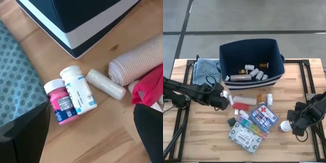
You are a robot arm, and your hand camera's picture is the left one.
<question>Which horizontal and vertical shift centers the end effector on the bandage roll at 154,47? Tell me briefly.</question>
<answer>I'd say 13 centimeters right and 3 centimeters up.</answer>
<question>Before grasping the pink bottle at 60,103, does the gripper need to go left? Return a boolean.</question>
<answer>true</answer>
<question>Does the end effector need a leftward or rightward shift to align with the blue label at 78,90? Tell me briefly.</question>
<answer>For the blue label at 78,90, it's left.</answer>
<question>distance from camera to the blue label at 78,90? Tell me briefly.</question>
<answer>The depth is 25 centimeters.</answer>
